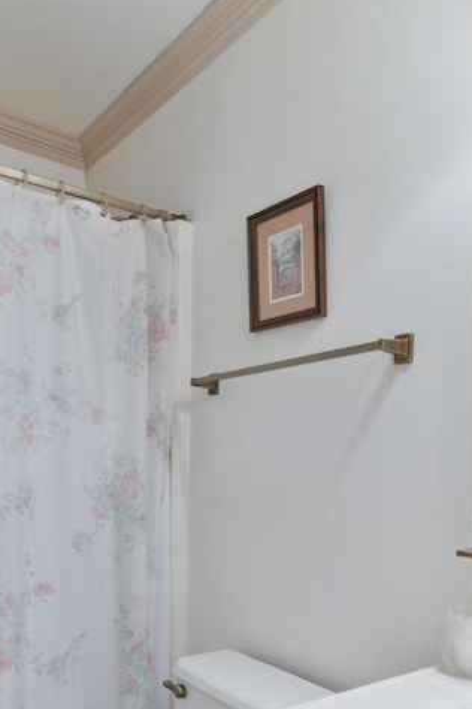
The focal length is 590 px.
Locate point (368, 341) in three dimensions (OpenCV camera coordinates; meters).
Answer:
(0.26, -0.01, 1.25)

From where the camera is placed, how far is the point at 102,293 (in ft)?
5.49

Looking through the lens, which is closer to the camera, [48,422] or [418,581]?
[418,581]

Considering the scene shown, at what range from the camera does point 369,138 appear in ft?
4.40

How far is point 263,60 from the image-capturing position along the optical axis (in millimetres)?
1639

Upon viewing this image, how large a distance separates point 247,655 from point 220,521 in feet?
1.16

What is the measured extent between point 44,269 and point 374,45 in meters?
0.89

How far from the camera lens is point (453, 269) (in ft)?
3.73

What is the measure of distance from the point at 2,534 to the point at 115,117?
1.43 m

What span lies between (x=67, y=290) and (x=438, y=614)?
118cm

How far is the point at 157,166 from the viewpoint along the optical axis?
1.99 metres

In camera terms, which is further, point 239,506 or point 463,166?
point 239,506

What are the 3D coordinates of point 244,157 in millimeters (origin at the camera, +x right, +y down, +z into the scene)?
(10, -480, 1658)

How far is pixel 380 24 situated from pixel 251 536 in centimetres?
112

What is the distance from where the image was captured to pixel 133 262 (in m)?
1.75

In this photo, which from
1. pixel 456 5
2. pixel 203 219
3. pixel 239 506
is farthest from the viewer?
pixel 203 219

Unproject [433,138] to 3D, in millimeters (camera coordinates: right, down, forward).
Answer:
(353, -373, 1220)

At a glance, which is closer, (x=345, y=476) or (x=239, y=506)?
(x=345, y=476)

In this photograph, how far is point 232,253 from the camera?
1.66m

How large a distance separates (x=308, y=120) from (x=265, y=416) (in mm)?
675

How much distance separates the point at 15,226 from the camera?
1549mm

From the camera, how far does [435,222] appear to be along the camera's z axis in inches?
46.6

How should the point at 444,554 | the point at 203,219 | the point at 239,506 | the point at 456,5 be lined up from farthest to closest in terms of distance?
1. the point at 203,219
2. the point at 239,506
3. the point at 456,5
4. the point at 444,554
